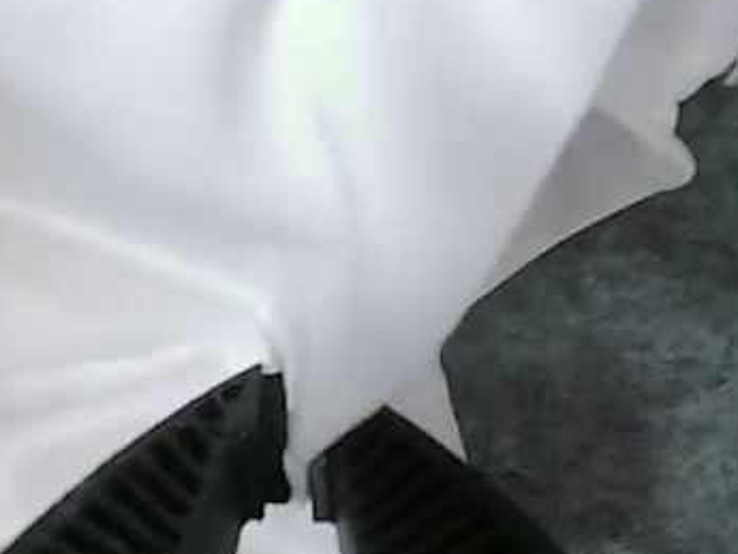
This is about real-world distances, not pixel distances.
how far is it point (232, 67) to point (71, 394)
around 64 millimetres

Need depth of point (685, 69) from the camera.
around 117 millimetres

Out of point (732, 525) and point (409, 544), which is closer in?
point (409, 544)

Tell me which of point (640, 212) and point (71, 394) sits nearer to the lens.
point (640, 212)

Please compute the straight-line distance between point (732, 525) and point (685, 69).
around 90 millimetres

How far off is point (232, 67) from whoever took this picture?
around 124 millimetres

